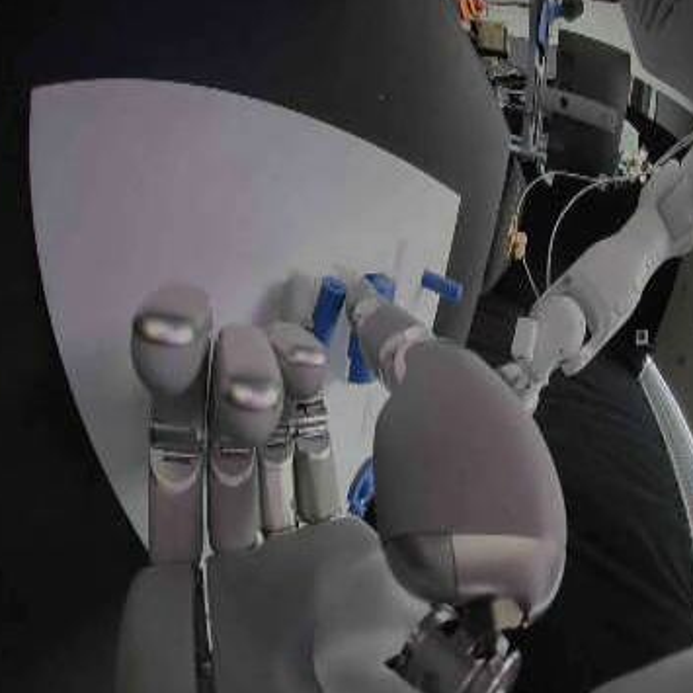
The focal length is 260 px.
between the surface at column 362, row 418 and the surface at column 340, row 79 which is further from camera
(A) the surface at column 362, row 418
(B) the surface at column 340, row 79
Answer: A
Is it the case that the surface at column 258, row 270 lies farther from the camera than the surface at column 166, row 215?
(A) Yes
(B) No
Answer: A
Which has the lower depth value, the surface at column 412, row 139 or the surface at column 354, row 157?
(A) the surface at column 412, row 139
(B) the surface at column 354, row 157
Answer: B
